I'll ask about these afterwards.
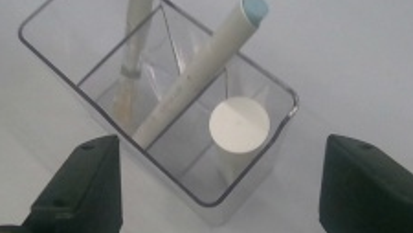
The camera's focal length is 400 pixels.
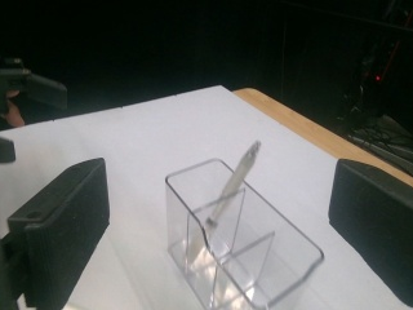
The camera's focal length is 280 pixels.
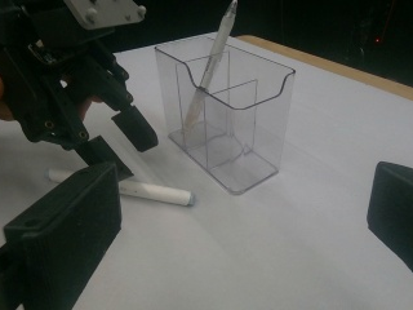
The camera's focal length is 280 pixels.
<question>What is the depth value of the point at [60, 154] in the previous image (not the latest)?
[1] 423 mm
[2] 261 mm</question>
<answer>1</answer>
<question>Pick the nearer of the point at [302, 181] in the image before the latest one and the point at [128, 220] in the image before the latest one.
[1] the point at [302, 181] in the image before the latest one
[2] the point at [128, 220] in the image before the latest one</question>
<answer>2</answer>
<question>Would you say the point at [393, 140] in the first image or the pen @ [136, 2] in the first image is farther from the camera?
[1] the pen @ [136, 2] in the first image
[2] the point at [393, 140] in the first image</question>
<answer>2</answer>
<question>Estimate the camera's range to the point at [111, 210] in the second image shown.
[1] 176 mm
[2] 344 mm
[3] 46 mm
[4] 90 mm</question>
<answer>2</answer>
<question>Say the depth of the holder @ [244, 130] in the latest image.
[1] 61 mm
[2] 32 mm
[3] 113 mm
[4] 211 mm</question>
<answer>4</answer>
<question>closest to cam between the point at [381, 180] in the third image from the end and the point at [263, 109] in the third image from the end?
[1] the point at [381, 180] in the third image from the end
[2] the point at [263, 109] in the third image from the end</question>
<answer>1</answer>
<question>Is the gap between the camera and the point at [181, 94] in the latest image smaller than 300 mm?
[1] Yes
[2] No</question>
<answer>1</answer>
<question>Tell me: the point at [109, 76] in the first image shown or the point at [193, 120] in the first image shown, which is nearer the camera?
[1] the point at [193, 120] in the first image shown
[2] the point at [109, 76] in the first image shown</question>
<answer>2</answer>
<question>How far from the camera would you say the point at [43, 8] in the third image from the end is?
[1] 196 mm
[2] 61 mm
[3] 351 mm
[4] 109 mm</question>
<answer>1</answer>
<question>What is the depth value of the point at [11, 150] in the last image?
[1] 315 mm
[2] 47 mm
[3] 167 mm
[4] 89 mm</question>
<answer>1</answer>
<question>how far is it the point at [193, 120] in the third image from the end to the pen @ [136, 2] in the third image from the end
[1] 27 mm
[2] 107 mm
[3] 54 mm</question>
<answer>2</answer>
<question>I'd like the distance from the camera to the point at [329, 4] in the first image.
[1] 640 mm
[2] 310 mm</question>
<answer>2</answer>
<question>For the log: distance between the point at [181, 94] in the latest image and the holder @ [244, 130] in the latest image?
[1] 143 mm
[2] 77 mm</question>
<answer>2</answer>
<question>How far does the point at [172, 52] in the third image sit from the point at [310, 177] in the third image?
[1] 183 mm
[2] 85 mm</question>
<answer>1</answer>
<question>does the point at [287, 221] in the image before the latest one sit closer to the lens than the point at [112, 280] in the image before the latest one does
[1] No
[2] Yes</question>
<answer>2</answer>
